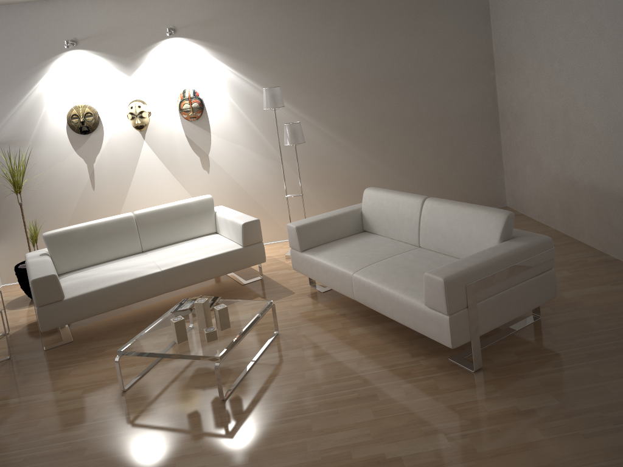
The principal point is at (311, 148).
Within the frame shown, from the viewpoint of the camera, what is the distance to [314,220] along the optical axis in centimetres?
425

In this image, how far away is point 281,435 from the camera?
8.50 feet

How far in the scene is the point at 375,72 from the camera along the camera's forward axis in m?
5.67

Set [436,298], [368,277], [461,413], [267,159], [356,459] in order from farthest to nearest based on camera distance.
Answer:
[267,159], [368,277], [436,298], [461,413], [356,459]

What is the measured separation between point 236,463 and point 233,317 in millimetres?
1046

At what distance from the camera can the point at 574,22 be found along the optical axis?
4265mm

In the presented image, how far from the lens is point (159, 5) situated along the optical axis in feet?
17.6

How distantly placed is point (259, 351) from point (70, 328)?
1749 millimetres

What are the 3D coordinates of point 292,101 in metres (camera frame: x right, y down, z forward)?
(-0.20, -0.50, 5.62)

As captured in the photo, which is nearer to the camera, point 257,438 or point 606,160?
point 257,438

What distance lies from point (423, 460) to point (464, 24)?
14.7 ft

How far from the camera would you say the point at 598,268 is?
4023 mm

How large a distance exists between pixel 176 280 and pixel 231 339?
1.22 m

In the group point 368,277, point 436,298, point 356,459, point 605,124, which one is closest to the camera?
point 356,459

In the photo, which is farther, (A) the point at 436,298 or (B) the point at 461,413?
(A) the point at 436,298

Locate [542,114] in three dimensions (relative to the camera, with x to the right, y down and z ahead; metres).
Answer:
(2.15, -0.31, 4.94)

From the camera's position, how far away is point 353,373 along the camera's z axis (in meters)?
3.05

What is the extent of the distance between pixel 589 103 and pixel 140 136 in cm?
418

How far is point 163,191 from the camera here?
5588 millimetres

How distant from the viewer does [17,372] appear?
11.8 ft

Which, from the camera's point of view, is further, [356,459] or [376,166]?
[376,166]

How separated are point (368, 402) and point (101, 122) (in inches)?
156

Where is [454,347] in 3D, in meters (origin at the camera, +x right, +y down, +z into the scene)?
(0.75, 1.05, 2.81)
